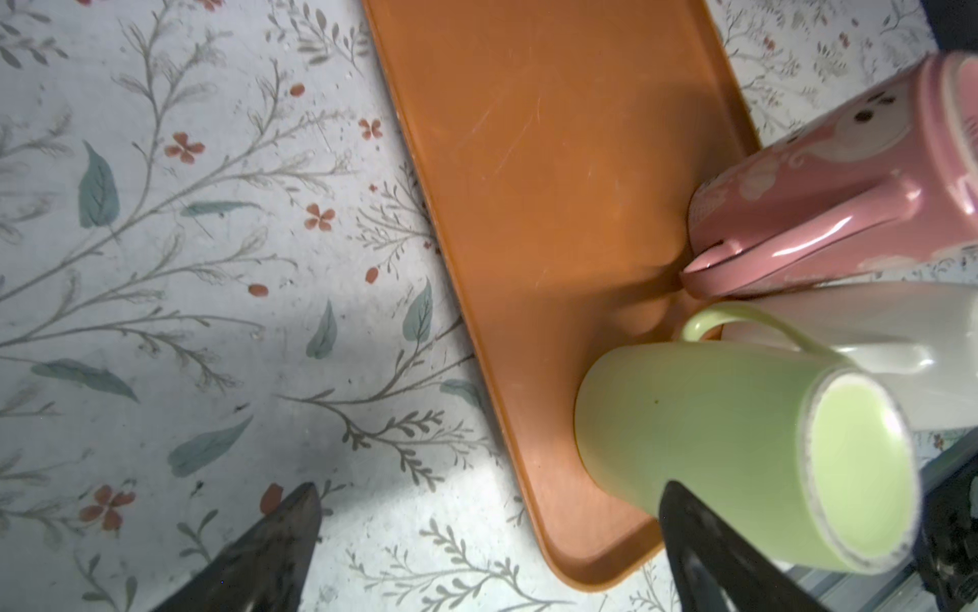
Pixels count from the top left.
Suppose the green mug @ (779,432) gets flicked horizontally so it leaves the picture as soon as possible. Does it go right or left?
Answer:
right
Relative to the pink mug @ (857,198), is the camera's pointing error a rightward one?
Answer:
no
